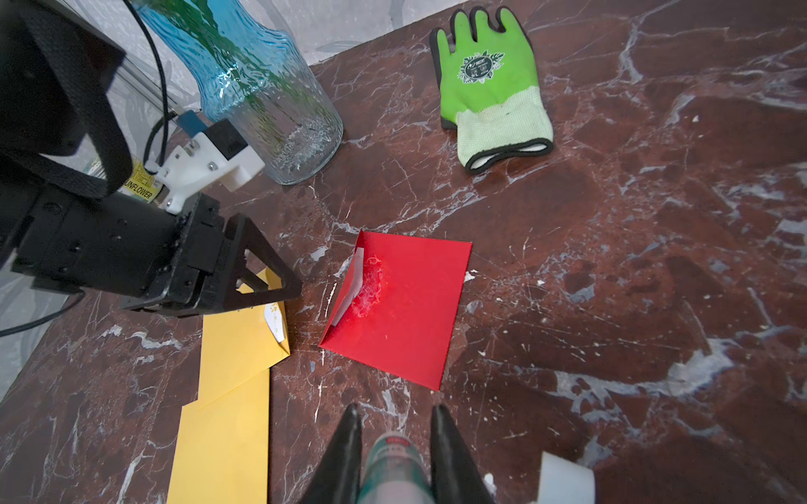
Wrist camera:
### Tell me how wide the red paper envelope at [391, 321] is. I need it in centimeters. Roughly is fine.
About 10 cm, judging by the image.

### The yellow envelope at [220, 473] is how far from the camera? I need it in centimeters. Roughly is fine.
Roughly 23 cm from the viewpoint.

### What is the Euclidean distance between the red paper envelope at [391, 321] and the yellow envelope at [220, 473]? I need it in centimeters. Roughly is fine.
It's about 18 cm.

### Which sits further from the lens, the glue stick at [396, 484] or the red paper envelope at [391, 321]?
The red paper envelope sits farther back.

